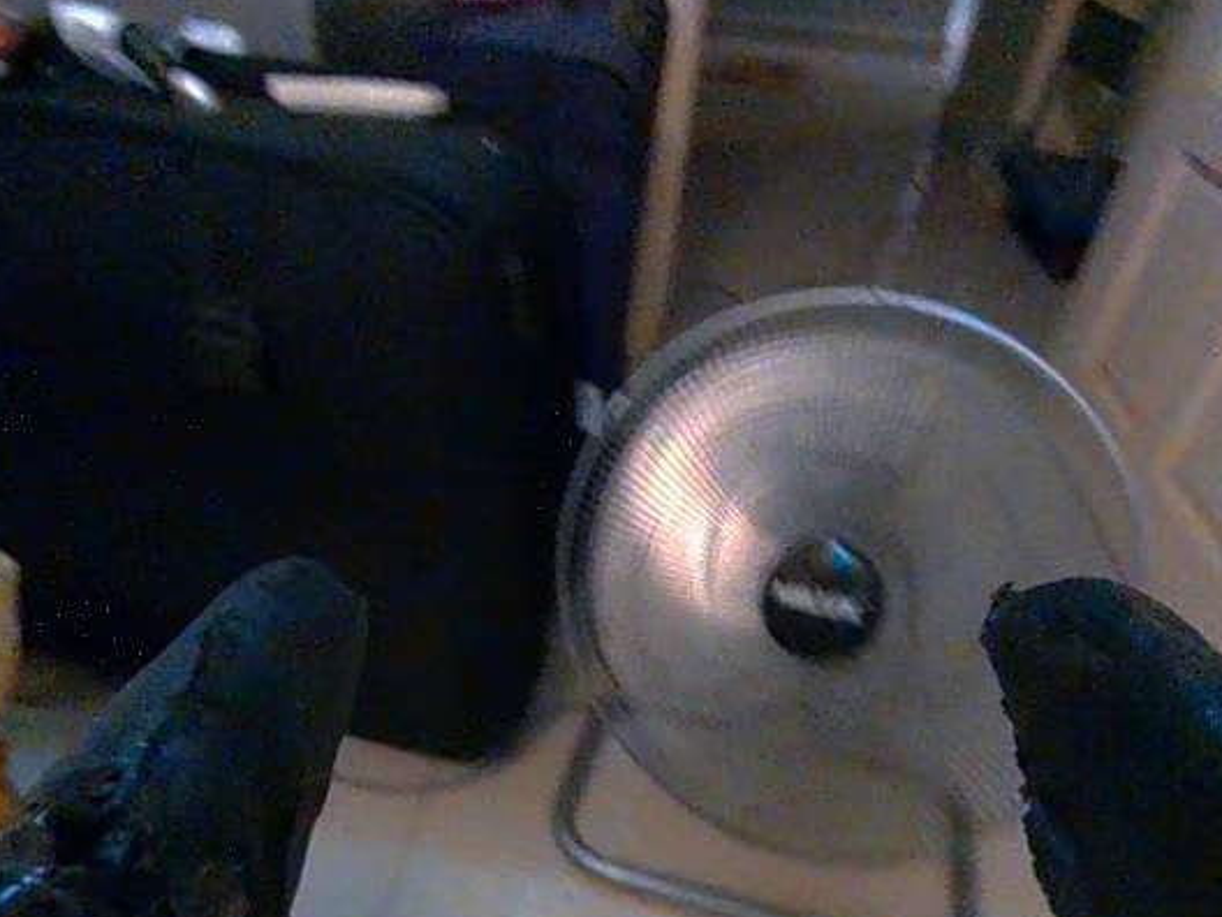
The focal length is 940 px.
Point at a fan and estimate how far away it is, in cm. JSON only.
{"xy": [832, 591], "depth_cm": 69.2}
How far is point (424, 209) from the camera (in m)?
0.622
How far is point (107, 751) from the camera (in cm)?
6.5
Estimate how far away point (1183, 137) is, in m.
1.247
